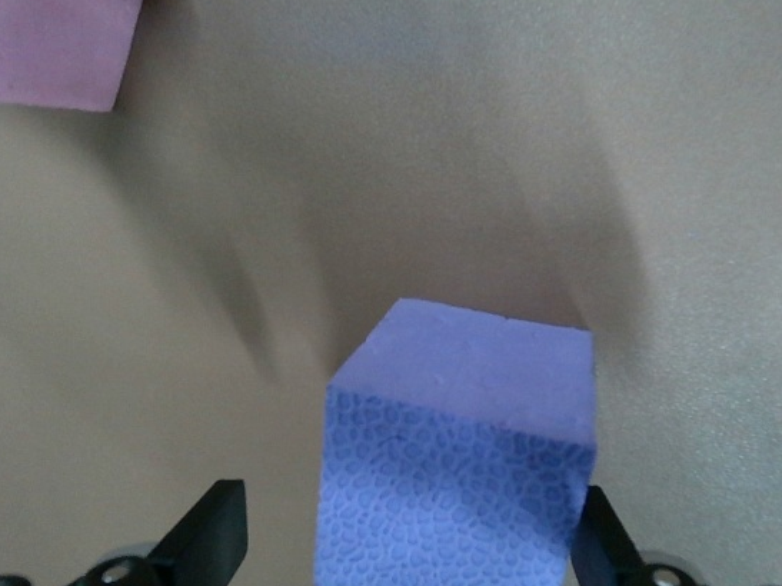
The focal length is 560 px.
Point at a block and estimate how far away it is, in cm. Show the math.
Pixel: (461, 440)
Opposite edges: (325, 445), (585, 493)
Apparent span = √((585 − 325)² + (493 − 445)²) = 264 px
True span ≈ 5.7 cm
Depth = focal length × true span / apparent span = 560 × 5.7 / 264 = 12.1 cm
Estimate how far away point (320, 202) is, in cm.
17.3
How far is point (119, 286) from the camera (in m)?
0.20
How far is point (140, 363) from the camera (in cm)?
20.8
